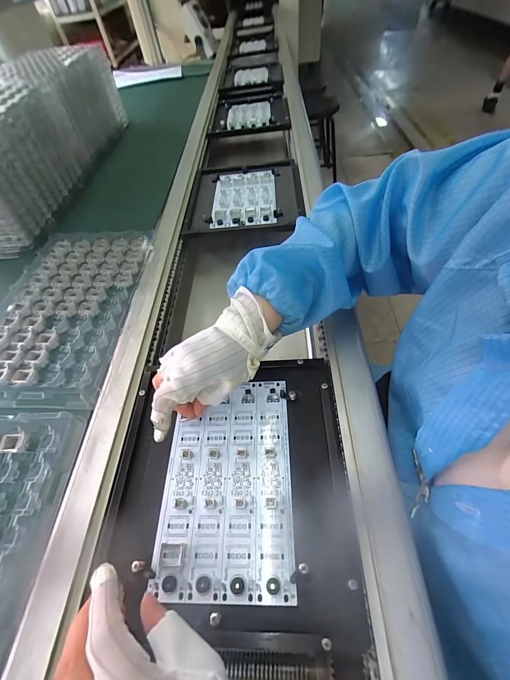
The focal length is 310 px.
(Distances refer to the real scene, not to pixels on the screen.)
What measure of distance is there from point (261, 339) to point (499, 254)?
20.3cm

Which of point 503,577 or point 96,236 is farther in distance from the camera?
point 96,236

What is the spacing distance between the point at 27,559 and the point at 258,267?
0.350 metres

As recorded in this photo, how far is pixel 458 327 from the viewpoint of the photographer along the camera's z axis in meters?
0.263

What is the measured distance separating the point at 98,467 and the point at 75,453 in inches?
1.33

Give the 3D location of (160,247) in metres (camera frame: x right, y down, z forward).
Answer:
(-0.167, -0.163, 0.542)

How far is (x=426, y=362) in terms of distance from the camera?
0.295 meters

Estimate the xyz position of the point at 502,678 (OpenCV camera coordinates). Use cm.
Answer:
(18.2, 24.8, 22.4)

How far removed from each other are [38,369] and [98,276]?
0.178 meters

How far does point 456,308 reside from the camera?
26.6 centimetres

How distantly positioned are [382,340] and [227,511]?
120.3 centimetres

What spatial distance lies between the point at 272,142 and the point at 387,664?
1.335 meters

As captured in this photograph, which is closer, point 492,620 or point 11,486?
point 492,620

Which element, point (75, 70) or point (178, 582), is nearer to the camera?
point (178, 582)

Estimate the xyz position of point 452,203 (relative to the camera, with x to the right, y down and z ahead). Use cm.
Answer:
(17.2, -11.9, 26.7)

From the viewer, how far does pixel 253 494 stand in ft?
1.001

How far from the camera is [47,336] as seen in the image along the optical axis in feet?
1.403

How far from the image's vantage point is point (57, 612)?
0.857 feet

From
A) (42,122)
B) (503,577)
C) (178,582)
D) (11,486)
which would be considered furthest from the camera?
(42,122)

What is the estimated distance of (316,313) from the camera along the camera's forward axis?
1.115ft

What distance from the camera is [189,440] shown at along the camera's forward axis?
0.346m

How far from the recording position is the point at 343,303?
1.074 ft

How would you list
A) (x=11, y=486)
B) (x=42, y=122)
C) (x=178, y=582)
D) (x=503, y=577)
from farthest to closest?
1. (x=42, y=122)
2. (x=11, y=486)
3. (x=178, y=582)
4. (x=503, y=577)
